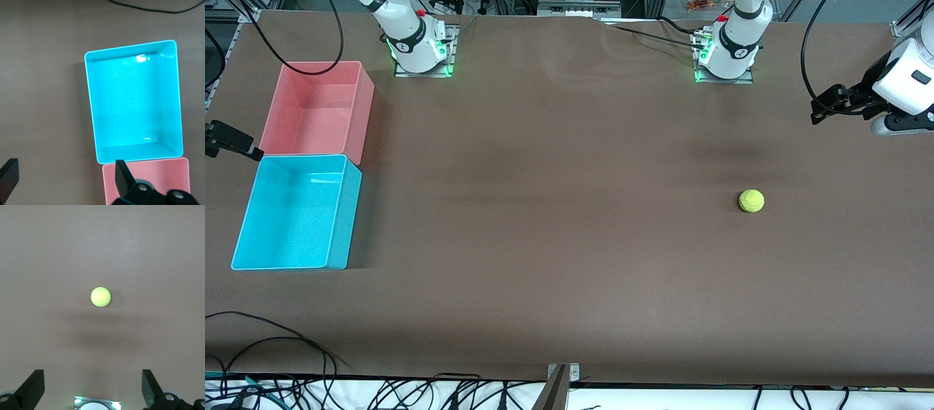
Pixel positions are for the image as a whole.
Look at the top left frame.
pointing line of jaws within 1 in of the blue bin at (94, 115)
Return a boolean. False
Please estimate how far the blue bin at (94, 115) lies ahead of the gripper tips along its pointing axis. In inches, please. A rough figure will do. Tell me briefly. The blue bin at (94, 115): 13 in.
